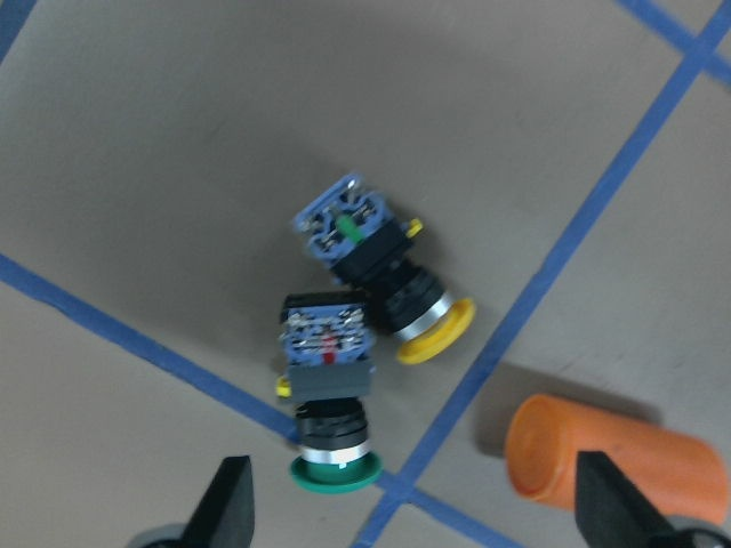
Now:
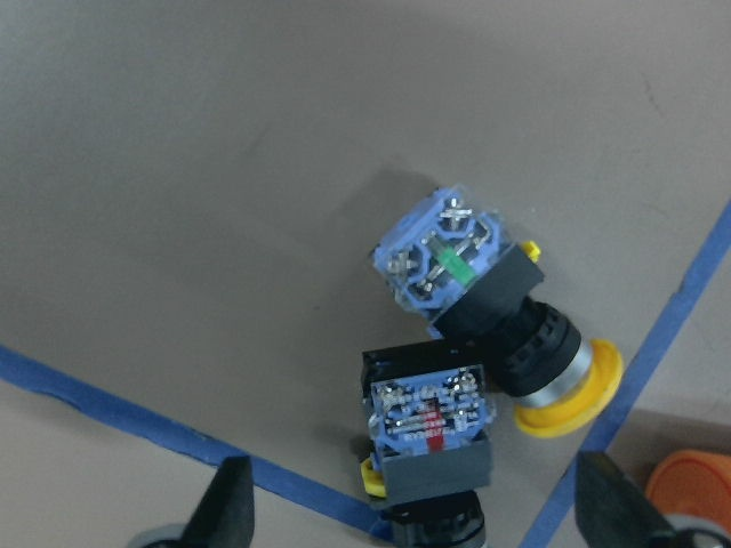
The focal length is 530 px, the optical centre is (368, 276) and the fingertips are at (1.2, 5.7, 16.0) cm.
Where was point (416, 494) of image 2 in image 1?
[312, 396]
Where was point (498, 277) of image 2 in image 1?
[379, 239]
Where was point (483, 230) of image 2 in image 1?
[372, 204]
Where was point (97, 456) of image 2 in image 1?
[79, 353]
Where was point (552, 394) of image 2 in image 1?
[417, 330]
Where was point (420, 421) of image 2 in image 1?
[318, 341]
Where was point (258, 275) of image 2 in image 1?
[211, 228]
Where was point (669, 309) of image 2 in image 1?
[531, 286]
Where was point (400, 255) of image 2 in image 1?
[309, 218]
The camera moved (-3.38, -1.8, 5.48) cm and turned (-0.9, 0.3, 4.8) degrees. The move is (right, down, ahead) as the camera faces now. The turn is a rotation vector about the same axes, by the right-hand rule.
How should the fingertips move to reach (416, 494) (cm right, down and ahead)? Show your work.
Same point in image 1: (312, 396)
Lens distortion: small
With the camera's turn undone = (312, 396) rotated by (0.9, -0.3, -4.8) degrees = (319, 392)
Parallax in y = 392 - 494 = -102 px
Pixels from centre = 392 - 276 = 116 px
Depth = (focal length * move down - pixels from centre * move ahead) / parallax = (530 * (-1.8) - 116 * 5.48) / (-102) = (-954 - 635.68) / (-102) = -1589.68 / (-102) = 15.6 cm
Right of the camera = (x - centre x) * depth / focal length = (416 - 368) * 15.6 / 530 = 1.4 cm
Down from the camera = (y - centre y) * depth / focal length = (494 - 276) * 15.6 / 530 = 6.4 cm
Offset = (right, down, depth) - fingertips = (1.4, 6.4, 15.6) - (1.2, 5.7, 16.0) = (0.2, 0.7, -0.4) cm
Would closing now pinch that exact spot? yes
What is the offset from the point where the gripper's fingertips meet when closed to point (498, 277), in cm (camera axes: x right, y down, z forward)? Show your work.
Same point in image 1: (379, 239)
Lens distortion: small
With the camera's turn undone = (379, 239) rotated by (0.9, -0.3, -4.8) degrees = (373, 230)
Parallax in x = 373 - 498 = -125 px
Pixels from centre = 373 - 368 = 5 px
Depth = (focal length * move right - pixels from centre * move ahead) / parallax = (530 * (-3.38) - 5 * 5.48) / (-125) = (-1791.4 - 27.4) / (-125) = -1818.8 / (-125) = 14.6 cm
Right of the camera = (x - centre x) * depth / focal length = (498 - 368) * 14.6 / 530 = 3.6 cm
Down from the camera = (y - centre y) * depth / focal length = (277 - 276) * 14.6 / 530 = 0.0 cm
Offset = (right, down, depth) - fingertips = (3.6, 0.0, 14.6) - (1.2, 5.7, 16.0) = (2.4, -5.7, -1.4) cm
Would closing now pinch that exact spot? no
